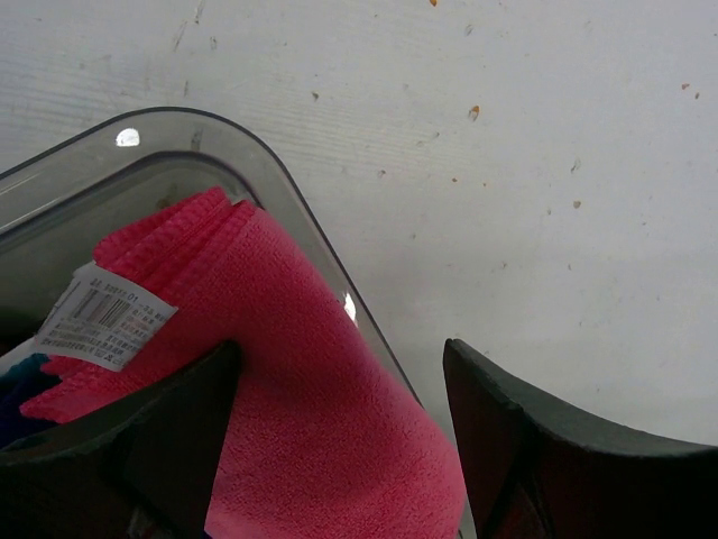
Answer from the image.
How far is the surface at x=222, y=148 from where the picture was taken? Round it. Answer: 23 cm
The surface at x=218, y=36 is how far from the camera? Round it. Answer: 21 cm
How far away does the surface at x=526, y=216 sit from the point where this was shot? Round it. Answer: 30 cm
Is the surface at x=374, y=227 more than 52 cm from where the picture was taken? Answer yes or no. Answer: no
